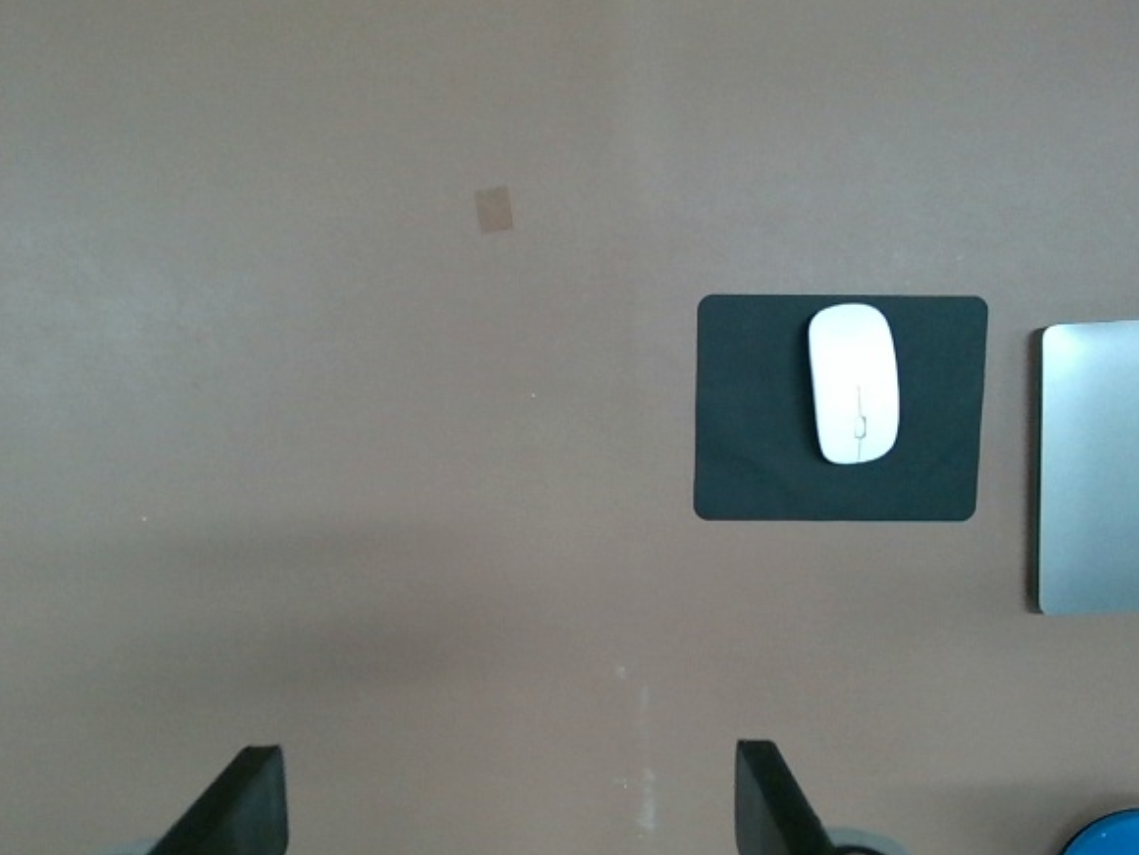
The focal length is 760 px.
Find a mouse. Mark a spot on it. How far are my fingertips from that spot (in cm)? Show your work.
Where the fingertips would meet: pixel (514, 756), depth ≈ 16.4 cm
Mouse: pixel (851, 333), depth ≈ 53.1 cm
Forward = object depth - fingertip depth = 53.1 - 16.4 = 36.7 cm
Right of the fingertips ≈ 21.3 cm
Down from the fingertips ≈ -15.7 cm
Straight-line distance = √(forward² + right² + down²) = √(36.7² + 21.3² + (-15.7)²) = 45.2 cm
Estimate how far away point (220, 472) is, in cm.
56.4
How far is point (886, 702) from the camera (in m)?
0.578
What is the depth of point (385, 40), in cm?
52.7
